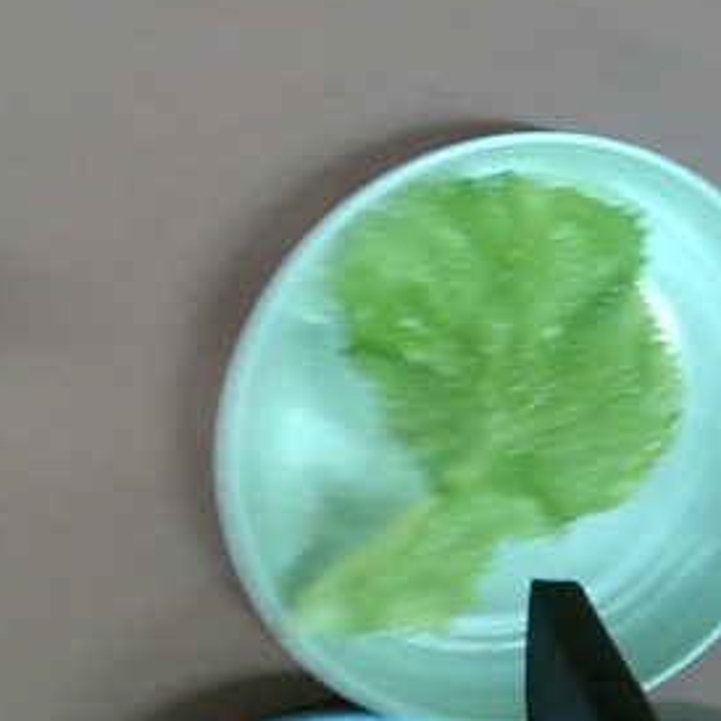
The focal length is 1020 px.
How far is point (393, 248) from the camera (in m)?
0.316
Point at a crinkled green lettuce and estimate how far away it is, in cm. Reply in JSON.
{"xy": [519, 364], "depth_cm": 32.6}
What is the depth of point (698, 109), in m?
0.343
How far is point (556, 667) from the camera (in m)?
0.132
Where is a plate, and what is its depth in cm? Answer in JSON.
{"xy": [669, 567], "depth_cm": 35.1}
